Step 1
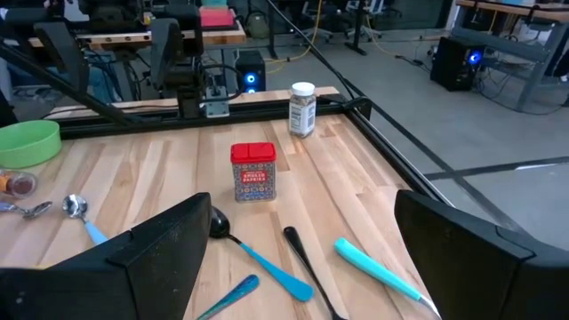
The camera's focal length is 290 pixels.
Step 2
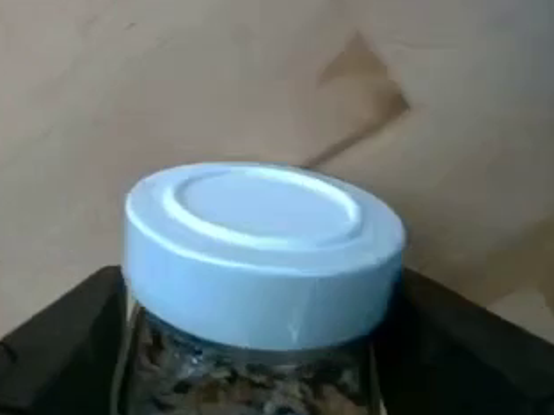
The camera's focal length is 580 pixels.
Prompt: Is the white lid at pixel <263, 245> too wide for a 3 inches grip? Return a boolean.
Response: False

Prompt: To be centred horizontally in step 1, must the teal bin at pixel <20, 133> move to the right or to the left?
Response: Right

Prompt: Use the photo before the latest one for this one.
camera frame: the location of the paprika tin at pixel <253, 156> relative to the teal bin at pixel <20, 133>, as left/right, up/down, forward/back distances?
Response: Right by 18.7 inches / down by 1.8 inches / back by 6.0 inches

